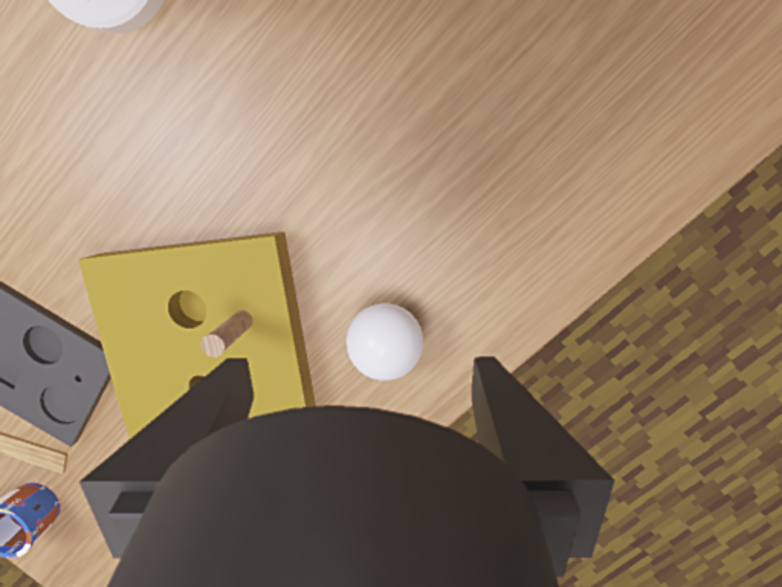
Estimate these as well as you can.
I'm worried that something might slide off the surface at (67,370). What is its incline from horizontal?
1 deg.
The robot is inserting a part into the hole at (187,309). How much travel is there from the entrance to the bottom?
19 millimetres.
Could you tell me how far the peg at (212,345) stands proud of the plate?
55 millimetres.
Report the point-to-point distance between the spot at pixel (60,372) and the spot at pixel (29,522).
136 millimetres.
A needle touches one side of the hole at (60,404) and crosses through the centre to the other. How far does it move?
37 millimetres.
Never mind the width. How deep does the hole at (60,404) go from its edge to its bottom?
4 millimetres.
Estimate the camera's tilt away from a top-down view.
16 deg.
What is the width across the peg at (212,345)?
16 millimetres.
